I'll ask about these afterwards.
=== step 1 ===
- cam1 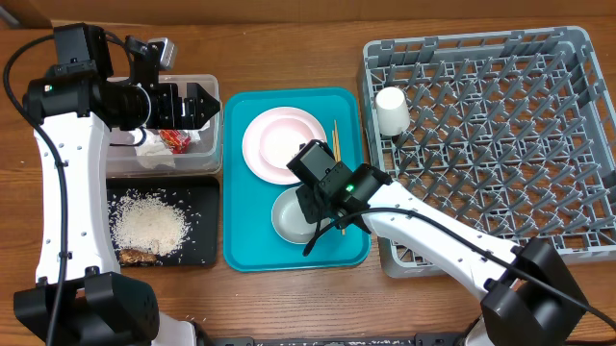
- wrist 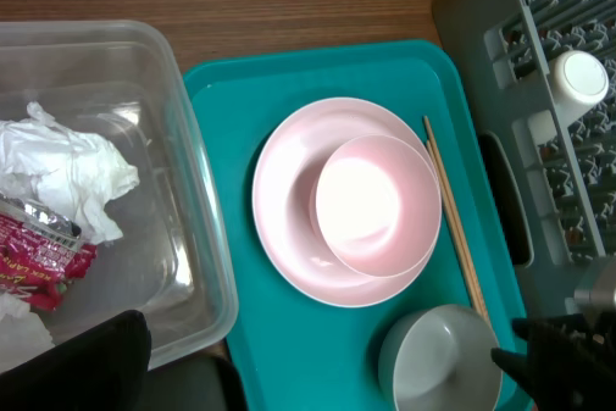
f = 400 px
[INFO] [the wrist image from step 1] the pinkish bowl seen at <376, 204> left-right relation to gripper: right
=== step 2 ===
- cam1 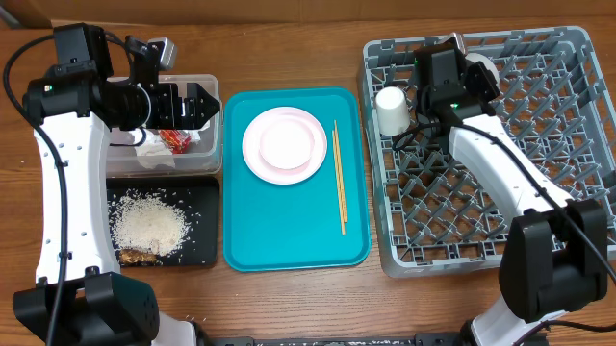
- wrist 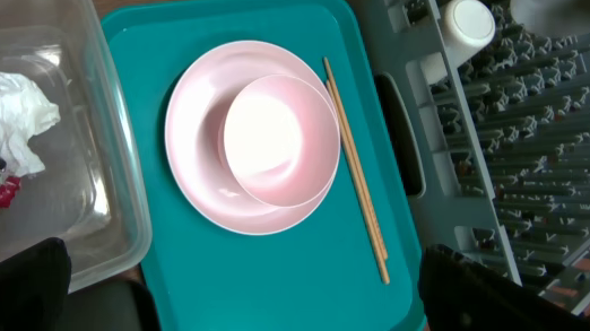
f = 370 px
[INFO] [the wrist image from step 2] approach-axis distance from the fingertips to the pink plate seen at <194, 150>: 22.4cm
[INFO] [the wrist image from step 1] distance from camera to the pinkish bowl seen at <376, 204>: 37.6cm
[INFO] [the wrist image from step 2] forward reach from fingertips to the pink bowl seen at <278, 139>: 26.1cm
